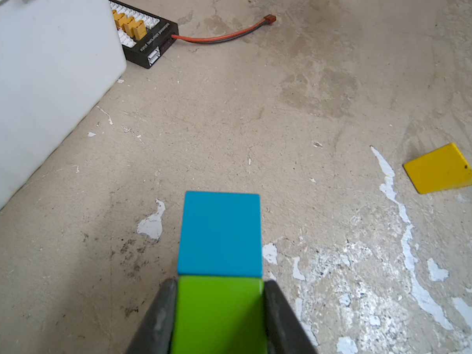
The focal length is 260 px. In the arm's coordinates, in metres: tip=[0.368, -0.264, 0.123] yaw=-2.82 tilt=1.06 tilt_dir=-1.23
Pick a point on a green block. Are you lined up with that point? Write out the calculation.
Green block: pixel (219, 326)
Going straight down, the gripper lands at: (216, 299)
Offset right in the picture ≈ 0.001 m
Offset up in the picture ≈ -0.008 m
Picture right, in the arm's axes = (cos(yaw), sin(yaw)) = (cos(-2.82), sin(-2.82)) = (-0.949, -0.316)
Picture up, in the arm's axes = (-sin(yaw), cos(yaw)) = (0.316, -0.949)
Move = offset right * picture right + offset up * picture up = 0.001 * (-0.949, -0.316) + (-0.008) * (0.316, -0.949) = (-0.003, 0.007) m
New position = tip + move = (0.368, -0.264) + (-0.003, 0.007) = (0.365, -0.257) m
Distance to move = sqrt((-0.003)^2 + 0.007^2) = 0.008 m
Lined up (within 0.02 m)? 0.008 < 0.02, so yes
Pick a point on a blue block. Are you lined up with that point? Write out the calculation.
Blue block: pixel (219, 235)
Going straight down, the gripper lands at: (216, 299)
Offset right in the picture ≈ 0.001 m
Offset up in the picture ≈ 0.019 m
Picture right, in the arm's axes = (cos(yaw), sin(yaw)) = (cos(-2.82), sin(-2.82)) = (-0.949, -0.316)
Picture up, in the arm's axes = (-sin(yaw), cos(yaw)) = (0.316, -0.949)
Move = offset right * picture right + offset up * picture up = 0.001 * (-0.949, -0.316) + 0.019 * (0.316, -0.949) = (0.005, -0.018) m
New position = tip + move = (0.368, -0.264) + (0.005, -0.018) = (0.373, -0.282) m
Distance to move = sqrt(0.005^2 + (-0.018)^2) = 0.019 m
Lined up (within 0.02 m)? 0.019 < 0.02, so yes
